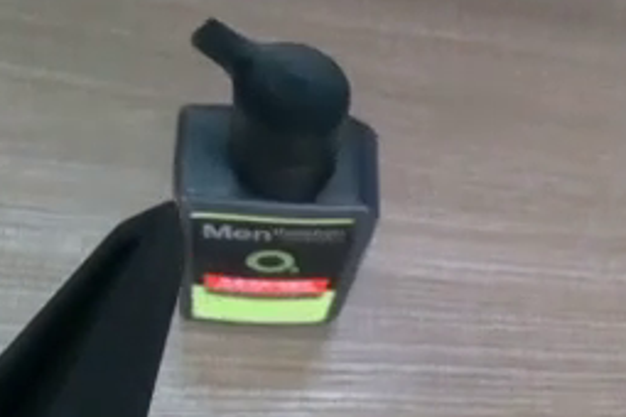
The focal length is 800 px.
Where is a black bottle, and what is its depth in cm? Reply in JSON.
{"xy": [273, 153], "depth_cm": 22.4}
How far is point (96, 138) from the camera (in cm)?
33.9
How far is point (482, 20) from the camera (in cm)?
43.4
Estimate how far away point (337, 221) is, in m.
0.25
